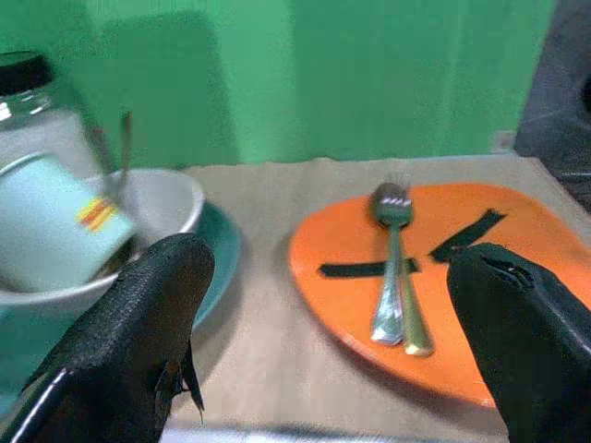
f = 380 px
Input: What depth does the camera see the spot at 254,354 at? Roughly is fine. Answer in a sentence.
Output: The spot at 254,354 appears at a camera distance of 0.26 metres.
Input: Is the spot at 354,33 at a shallower depth than the spot at 228,255? (yes/no)
Output: No
Input: From the camera, how far is the spot at 345,220? Roughly is fine. Answer in a sentence.
Output: The camera is separated from the spot at 345,220 by 0.35 metres.
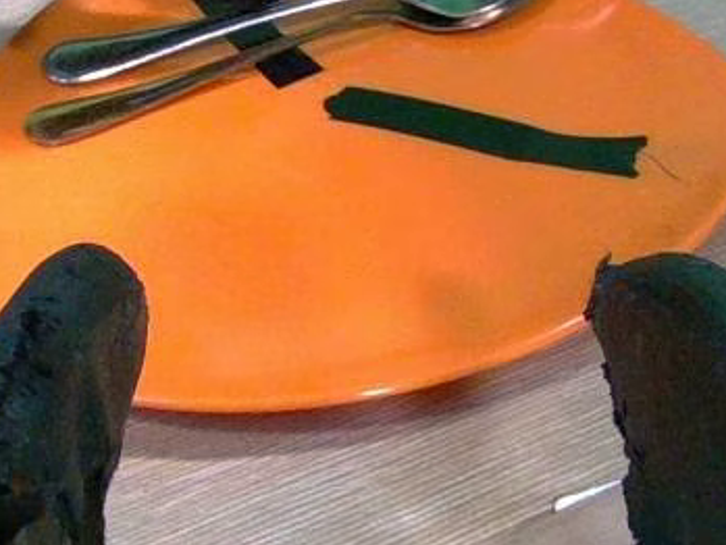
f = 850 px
Input: What depth does the camera see the spot at 647,11 at? Roughly is fine. Answer in a sentence.
Output: The spot at 647,11 appears at a camera distance of 0.26 metres.
Input: Is the spot at 566,209 at a shallower depth than the spot at 150,446? (yes/no)
Output: No
Input: From the camera, how far is the spot at 169,84? Roughly is fine. Answer in a sentence.
Output: The camera is separated from the spot at 169,84 by 0.26 metres.
